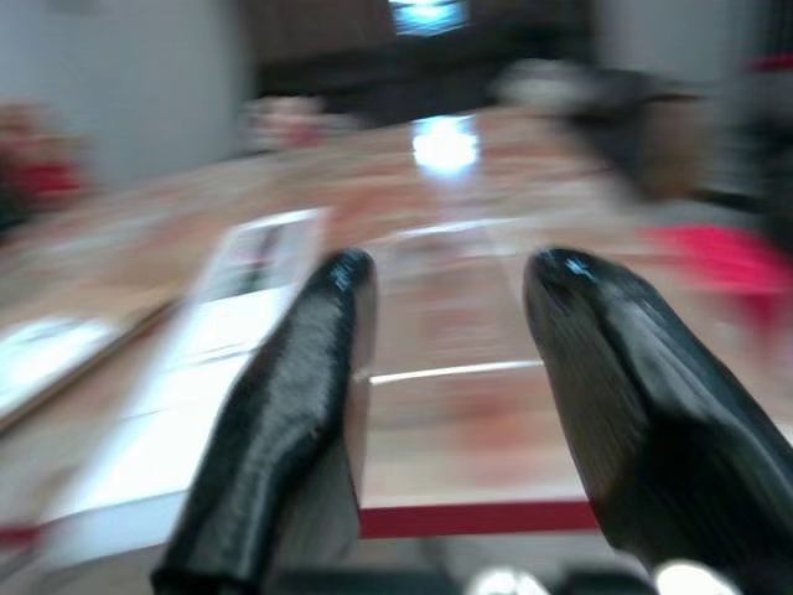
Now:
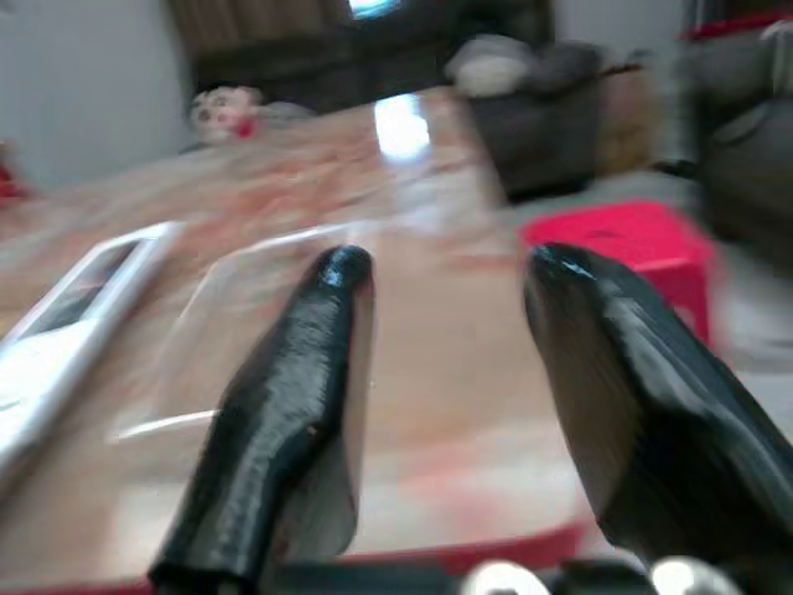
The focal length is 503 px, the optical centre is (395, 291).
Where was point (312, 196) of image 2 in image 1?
[421, 197]
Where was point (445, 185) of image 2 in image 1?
[559, 192]
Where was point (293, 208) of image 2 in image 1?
[404, 207]
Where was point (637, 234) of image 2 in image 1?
[703, 258]
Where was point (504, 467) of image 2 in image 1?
hidden
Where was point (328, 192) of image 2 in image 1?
[436, 194]
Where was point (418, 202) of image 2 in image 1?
[537, 206]
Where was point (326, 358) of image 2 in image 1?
on the gripper
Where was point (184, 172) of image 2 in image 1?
[268, 171]
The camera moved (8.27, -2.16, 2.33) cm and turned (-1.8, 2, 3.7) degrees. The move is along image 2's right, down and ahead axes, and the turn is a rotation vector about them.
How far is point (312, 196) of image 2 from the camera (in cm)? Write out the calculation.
Same point in image 1: (421, 197)
Lens distortion: small
Without the rotation = (421, 197) rotated by (1.8, -2, -3.7) degrees = (397, 180)
Parallax in x = 397 - 312 = 85 px
Pixels from centre = 397 - 395 = 2 px
Depth = (focal length * move right - pixels from centre * move ahead) / parallax = (503 * 8.27 - 2 * 2.33) / 85 = (4159.81 - 4.66) / 85 = 4155.15 / 85 = 48.9 cm
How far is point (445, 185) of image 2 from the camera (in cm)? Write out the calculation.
Same point in image 1: (559, 192)
Lens distortion: small
Without the rotation = (559, 192) rotated by (1.8, -2, -3.7) degrees = (534, 167)
Parallax in x = 534 - 445 = 89 px
Pixels from centre = 534 - 395 = 139 px
Depth = (focal length * move right - pixels from centre * move ahead) / parallax = (503 * 8.27 - 139 * 2.33) / 89 = (4159.81 - 323.87) / 89 = 3835.94 / 89 = 43.1 cm
